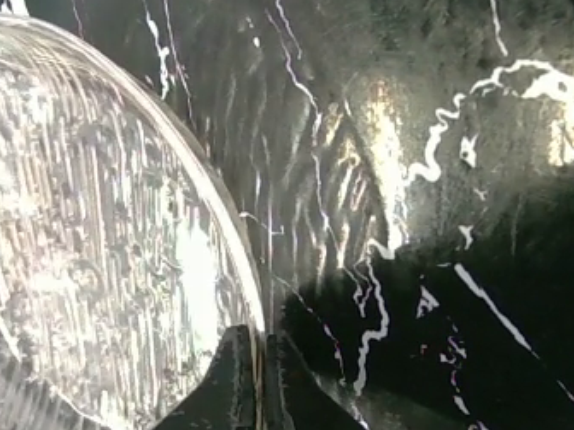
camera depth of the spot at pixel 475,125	3.9 inches
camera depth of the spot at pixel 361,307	5.1 inches
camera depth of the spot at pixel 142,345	7.0 inches
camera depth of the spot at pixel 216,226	5.8 inches
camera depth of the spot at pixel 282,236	5.4 inches
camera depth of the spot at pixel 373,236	4.8 inches
